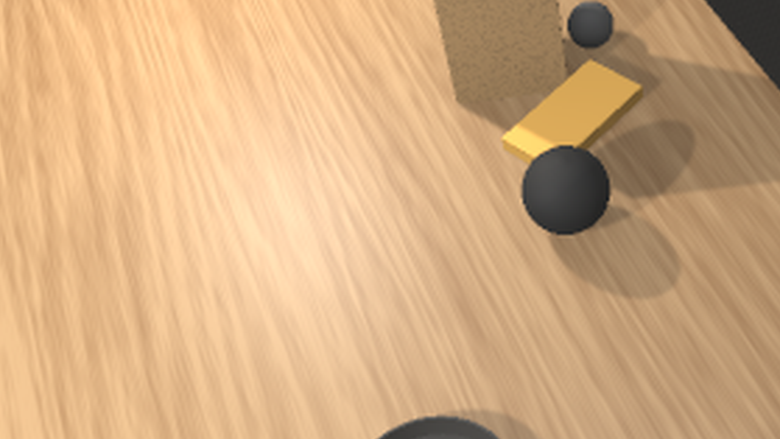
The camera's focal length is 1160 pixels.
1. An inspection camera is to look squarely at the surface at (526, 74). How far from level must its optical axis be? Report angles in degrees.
0
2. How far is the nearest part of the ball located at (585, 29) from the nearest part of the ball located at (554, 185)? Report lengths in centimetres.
14.4
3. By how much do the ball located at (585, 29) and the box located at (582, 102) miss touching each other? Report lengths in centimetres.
1.6
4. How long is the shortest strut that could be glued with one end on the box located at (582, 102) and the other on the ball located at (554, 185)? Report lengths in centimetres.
1.4
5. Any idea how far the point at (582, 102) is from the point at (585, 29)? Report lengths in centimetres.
7.1
